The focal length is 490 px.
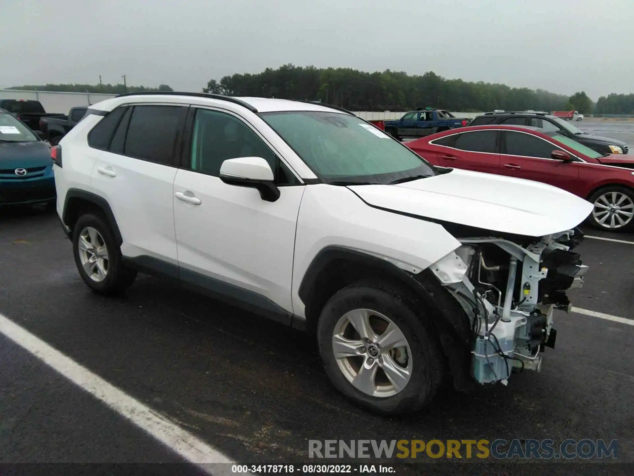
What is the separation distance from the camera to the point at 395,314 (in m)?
2.69

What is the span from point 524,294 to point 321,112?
220 cm

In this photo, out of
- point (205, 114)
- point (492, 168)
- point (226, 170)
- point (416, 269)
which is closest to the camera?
point (416, 269)

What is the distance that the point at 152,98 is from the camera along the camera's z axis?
13.9 ft

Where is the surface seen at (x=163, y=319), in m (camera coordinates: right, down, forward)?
(-1.35, 0.72, 4.32)

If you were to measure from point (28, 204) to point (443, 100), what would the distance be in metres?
54.4

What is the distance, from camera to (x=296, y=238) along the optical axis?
3.04 metres

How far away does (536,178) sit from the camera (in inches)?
314

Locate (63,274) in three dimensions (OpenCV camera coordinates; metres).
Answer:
(-2.81, 0.40, 5.45)

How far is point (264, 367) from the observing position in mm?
3533

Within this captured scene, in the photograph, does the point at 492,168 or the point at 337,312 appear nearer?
the point at 337,312

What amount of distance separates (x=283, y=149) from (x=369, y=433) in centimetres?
184

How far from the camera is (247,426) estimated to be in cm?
287

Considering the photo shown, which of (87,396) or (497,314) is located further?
(87,396)

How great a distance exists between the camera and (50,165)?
8.25 m

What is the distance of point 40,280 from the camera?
5215mm

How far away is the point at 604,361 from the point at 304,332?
227 cm

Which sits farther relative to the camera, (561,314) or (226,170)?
(561,314)

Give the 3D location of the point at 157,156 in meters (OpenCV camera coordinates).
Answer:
(-1.29, -0.66, 3.96)

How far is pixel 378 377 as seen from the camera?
9.87 feet

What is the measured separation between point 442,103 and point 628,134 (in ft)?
87.1

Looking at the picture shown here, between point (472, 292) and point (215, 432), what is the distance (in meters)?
1.65

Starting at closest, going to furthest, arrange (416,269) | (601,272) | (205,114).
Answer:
(416,269) < (205,114) < (601,272)
